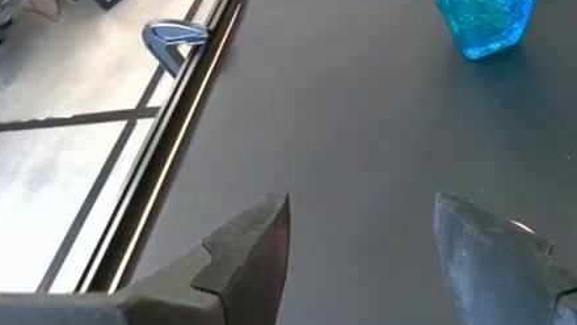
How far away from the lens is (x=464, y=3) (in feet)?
0.892

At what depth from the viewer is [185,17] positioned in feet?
8.380

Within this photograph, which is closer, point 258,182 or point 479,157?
point 479,157

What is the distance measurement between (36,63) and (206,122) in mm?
3231

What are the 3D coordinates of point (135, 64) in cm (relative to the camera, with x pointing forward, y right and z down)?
(248.4, -86.6, -56.1)

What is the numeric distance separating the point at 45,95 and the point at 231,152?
2.811 meters

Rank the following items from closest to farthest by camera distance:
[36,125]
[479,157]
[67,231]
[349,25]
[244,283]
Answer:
[244,283]
[479,157]
[349,25]
[67,231]
[36,125]

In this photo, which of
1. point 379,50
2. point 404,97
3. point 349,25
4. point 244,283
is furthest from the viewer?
point 349,25

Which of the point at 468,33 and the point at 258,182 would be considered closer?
the point at 468,33

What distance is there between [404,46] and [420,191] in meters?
0.149

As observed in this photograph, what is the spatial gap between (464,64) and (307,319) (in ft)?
0.736

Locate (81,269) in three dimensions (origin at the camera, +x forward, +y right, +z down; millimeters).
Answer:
(377, -172, 89)

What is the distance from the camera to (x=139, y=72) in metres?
2.412

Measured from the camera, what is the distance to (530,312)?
0.063 m

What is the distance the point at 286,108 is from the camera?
0.387 meters

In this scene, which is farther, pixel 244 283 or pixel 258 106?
pixel 258 106

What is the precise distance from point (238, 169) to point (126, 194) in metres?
0.109

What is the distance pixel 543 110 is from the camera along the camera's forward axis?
0.896 ft

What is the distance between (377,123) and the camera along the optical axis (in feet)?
1.087

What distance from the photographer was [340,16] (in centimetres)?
42.9

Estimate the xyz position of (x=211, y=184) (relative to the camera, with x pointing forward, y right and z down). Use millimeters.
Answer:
(376, -65, 18)

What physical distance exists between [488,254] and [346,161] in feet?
0.821

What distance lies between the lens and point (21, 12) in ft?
12.611
